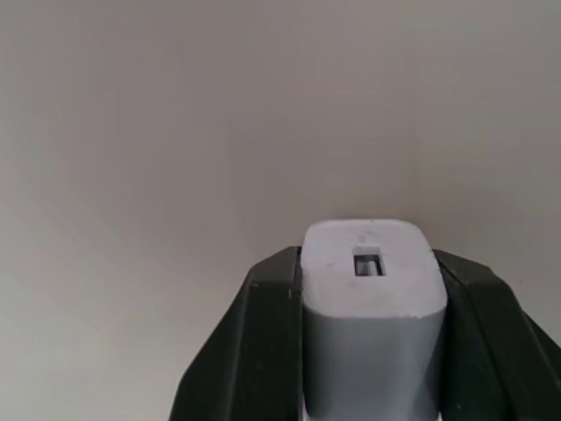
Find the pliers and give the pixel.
I can't see the pliers here.
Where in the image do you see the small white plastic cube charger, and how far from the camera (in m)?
column 371, row 362, 0.07 m
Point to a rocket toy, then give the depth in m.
I can't see the rocket toy here.
